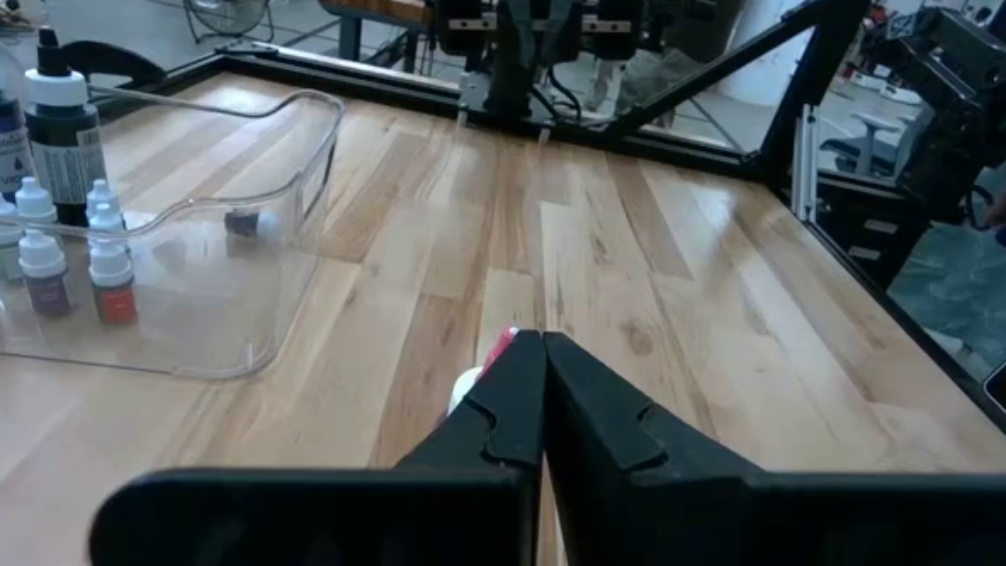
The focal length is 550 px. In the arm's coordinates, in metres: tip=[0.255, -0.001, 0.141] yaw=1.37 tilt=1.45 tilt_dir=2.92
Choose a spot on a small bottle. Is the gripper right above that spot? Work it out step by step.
Small bottle: at (43, 260)
Where the gripper would land: below the image
Error right in the image ≈ -0.221 m
Error up in the image ≈ 0.150 m
Image right, in the arm's axes = (cos(yaw), sin(yaw)) = (cos(1.37), sin(1.37)) = (0.199, 0.980)
Image up, in the arm's axes = (-sin(yaw), cos(yaw)) = (-0.980, 0.199)
Move = error right × image right + error up × image up = -0.221 × (0.199, 0.980) + 0.150 × (-0.980, 0.199) = (-0.191, -0.187) m
Target = tip + move = (0.255, -0.001) + (-0.191, -0.187) = (0.064, -0.188) m
Length of the move = √((-0.191)² + (-0.187)²) = 0.267 m
Lined up (within 0.02 m)? 0.267 ≥ 0.02, so no
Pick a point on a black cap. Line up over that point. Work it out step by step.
Black cap: at (50, 55)
Where the gripper would land: below the image
Error right in the image ≈ -0.265 m
Error up in the image ≈ 0.236 m
Image right, in the arm's axes = (cos(yaw), sin(yaw)) = (cos(1.37), sin(1.37)) = (0.199, 0.980)
Image up, in the arm's axes = (-sin(yaw), cos(yaw)) = (-0.980, 0.199)
Move = error right × image right + error up × image up = -0.265 × (0.199, 0.980) + 0.236 × (-0.980, 0.199) = (-0.284, -0.213) m
Target = tip + move = (0.255, -0.001) + (-0.284, -0.213) = (-0.029, -0.214) m
Length of the move = √((-0.284)² + (-0.213)²) = 0.355 m
Already lined up (within 0.02 m)? 0.355 ≥ 0.02, so no
